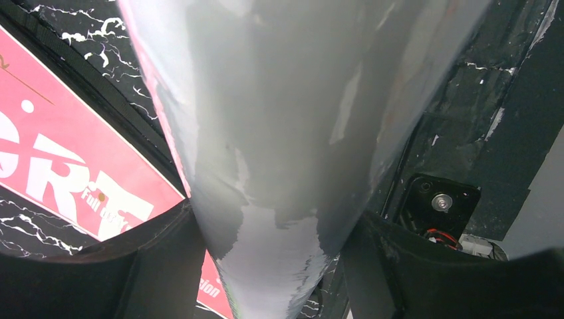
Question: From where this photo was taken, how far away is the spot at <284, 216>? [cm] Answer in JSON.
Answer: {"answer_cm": 7.4}

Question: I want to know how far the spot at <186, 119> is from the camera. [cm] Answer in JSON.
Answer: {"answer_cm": 6.0}

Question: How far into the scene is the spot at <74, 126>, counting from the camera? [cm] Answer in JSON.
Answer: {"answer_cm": 34.0}

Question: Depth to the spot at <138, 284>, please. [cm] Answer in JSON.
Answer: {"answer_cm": 7.1}

